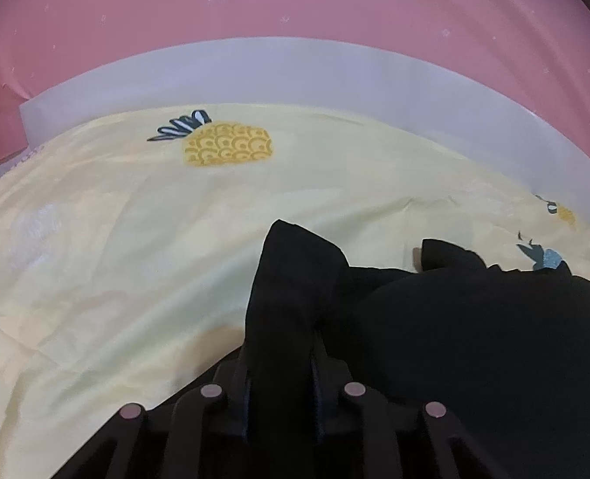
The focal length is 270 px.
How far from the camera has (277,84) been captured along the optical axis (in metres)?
0.382

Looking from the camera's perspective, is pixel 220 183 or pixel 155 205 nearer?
pixel 155 205

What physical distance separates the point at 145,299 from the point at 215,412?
0.446 ft

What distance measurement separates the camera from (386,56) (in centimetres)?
33.6

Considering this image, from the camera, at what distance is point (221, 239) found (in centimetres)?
21.5

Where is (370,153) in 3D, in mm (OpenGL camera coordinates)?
(101, 118, -341)

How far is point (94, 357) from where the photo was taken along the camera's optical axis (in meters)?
0.129

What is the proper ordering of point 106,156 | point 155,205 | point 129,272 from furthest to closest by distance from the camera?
1. point 106,156
2. point 155,205
3. point 129,272

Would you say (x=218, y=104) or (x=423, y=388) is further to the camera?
(x=218, y=104)

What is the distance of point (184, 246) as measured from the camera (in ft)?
0.682

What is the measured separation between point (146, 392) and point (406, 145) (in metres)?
0.432

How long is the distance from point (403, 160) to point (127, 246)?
0.346m

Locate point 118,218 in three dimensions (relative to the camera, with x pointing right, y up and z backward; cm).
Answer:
(-17.2, 2.5, -22.3)

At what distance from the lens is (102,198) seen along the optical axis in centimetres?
24.0

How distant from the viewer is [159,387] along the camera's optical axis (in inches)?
5.02

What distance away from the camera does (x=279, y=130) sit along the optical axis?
0.353m

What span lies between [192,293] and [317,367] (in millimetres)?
123
